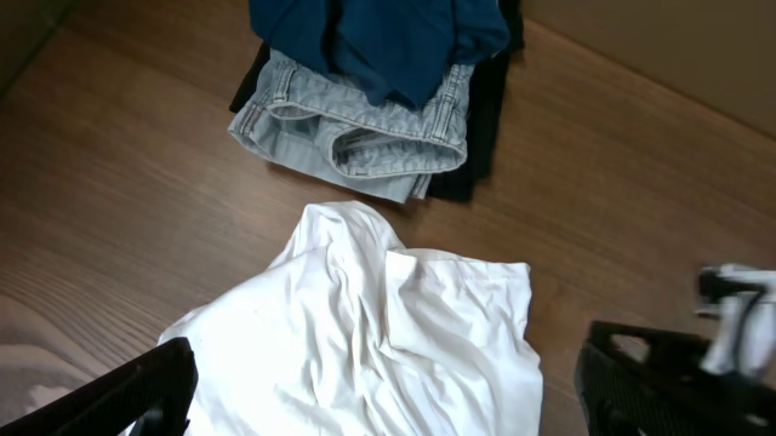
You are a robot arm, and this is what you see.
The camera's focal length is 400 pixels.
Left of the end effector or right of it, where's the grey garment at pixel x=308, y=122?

left

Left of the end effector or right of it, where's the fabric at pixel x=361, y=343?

left

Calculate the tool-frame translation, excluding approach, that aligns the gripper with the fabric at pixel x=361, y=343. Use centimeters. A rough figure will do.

left: 2 centimeters; down: 19 centimeters

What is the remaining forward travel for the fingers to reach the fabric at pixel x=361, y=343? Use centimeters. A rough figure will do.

20 centimeters

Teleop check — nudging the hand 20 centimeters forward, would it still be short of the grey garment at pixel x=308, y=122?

yes

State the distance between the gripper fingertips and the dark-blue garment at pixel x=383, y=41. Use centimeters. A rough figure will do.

31 centimeters

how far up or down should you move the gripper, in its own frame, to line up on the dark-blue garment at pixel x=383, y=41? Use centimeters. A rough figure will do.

up: 6 centimeters

